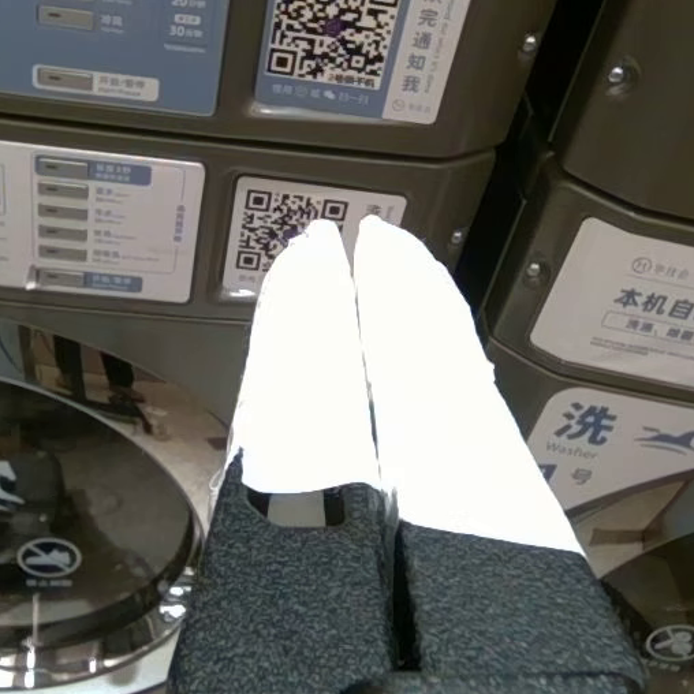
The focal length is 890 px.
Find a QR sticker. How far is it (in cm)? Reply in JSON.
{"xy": [336, 6], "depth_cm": 44.2}
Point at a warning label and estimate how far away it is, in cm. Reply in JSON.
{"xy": [671, 313], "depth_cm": 54.8}
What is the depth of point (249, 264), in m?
0.55
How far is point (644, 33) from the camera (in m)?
0.46
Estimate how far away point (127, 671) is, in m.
0.87
